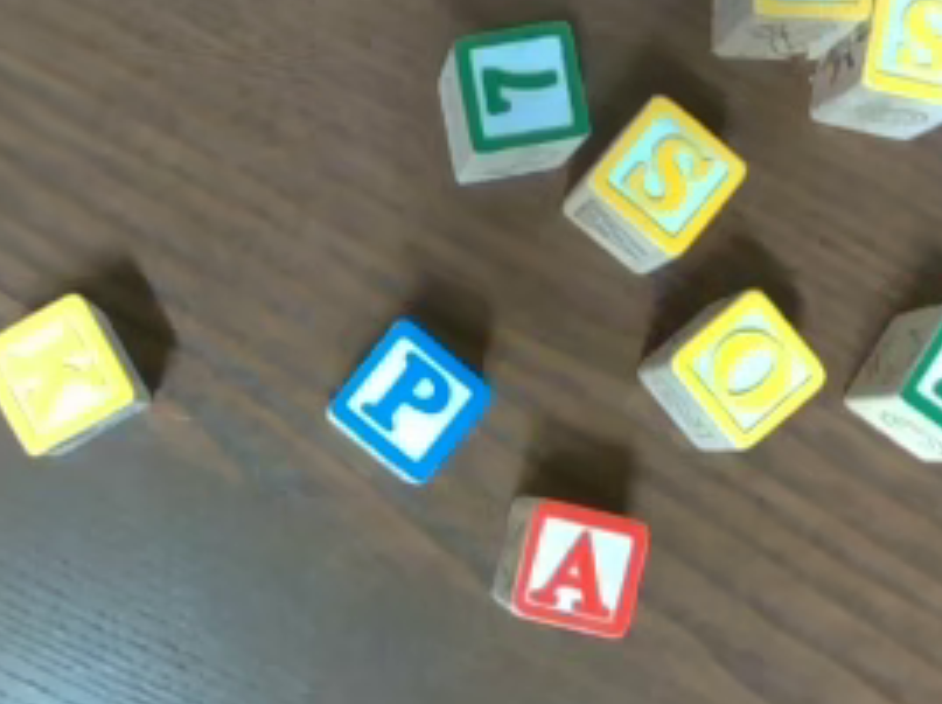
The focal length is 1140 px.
Side to side, the width of the yellow cube at (646, 204) is about 0.036 m.
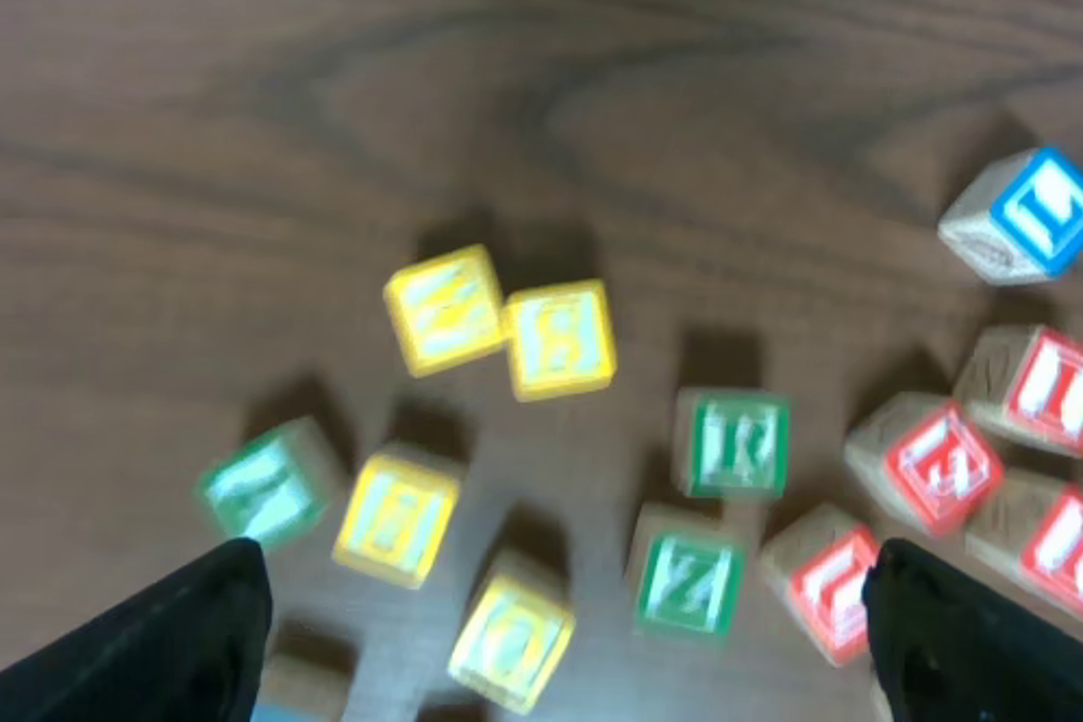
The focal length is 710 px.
Side to side, the width of the yellow block at (405, 492) is about 0.029 m.
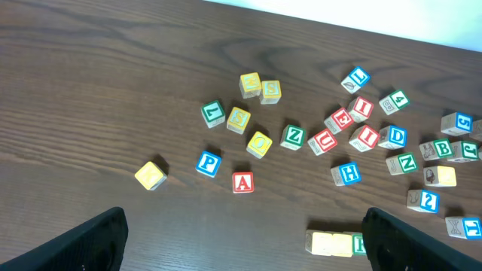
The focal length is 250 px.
Side to side, the width of the green-lettered cube at (294, 132) is about 0.034 m.
